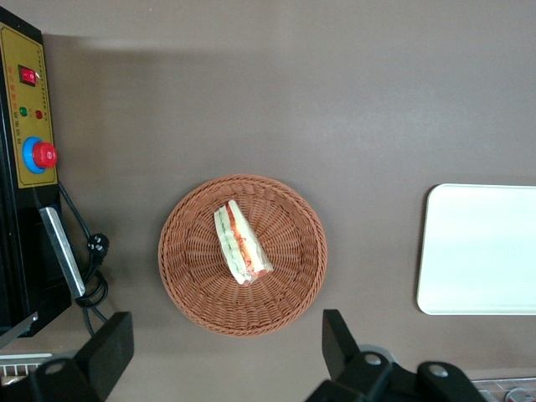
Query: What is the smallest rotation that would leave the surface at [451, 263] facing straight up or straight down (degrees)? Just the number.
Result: 0
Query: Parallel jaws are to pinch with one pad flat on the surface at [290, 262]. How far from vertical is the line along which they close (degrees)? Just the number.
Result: 6
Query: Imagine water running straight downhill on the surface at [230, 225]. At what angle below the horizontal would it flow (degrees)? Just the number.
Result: 44
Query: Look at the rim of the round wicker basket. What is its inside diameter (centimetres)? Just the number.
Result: 27.3
